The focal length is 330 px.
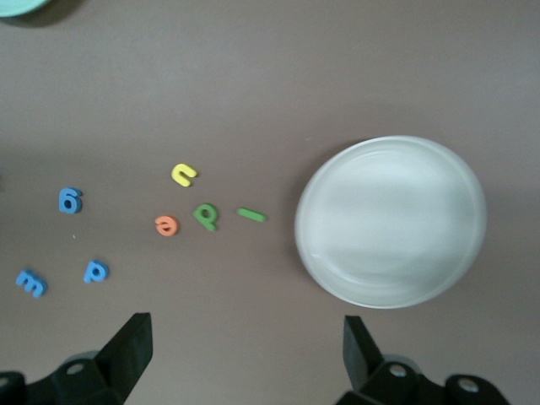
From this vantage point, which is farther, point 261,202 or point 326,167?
point 261,202

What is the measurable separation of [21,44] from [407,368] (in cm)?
49.2

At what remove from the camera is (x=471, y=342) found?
1.326ft

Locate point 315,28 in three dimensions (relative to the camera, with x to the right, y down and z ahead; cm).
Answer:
(4.5, -18.4, 34.0)

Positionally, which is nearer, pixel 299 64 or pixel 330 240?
pixel 299 64

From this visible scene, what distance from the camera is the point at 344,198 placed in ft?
1.227

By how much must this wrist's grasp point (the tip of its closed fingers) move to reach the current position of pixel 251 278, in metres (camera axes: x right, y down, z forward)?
(-0.015, 0.035, 0.251)

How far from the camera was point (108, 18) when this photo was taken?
0.359m

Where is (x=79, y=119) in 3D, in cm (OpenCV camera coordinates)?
(-23.1, -10.2, 38.8)

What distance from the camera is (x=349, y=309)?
1.348ft

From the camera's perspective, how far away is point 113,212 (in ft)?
1.352

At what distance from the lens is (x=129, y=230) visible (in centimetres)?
41.6

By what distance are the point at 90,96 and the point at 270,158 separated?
0.735 ft

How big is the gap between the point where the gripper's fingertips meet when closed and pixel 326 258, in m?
0.237

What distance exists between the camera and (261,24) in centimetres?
34.5

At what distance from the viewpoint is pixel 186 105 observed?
37.2 cm

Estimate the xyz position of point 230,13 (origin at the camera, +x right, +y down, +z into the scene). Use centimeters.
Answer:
(-4.4, -20.3, 34.5)

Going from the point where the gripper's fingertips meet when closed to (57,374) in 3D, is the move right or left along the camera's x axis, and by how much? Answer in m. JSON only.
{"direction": "left", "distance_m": 0.057}

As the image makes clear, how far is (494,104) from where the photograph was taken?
340mm

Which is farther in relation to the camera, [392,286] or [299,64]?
[392,286]

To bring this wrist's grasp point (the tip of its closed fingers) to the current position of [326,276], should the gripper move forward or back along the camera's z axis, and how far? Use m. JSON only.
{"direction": "forward", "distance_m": 0.223}

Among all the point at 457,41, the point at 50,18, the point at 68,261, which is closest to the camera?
the point at 457,41

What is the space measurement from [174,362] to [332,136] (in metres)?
0.374

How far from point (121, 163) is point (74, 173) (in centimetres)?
6.5

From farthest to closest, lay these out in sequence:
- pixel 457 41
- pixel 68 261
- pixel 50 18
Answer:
pixel 68 261 → pixel 50 18 → pixel 457 41

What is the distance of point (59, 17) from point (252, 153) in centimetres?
26.5

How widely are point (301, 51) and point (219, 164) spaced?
15.4cm
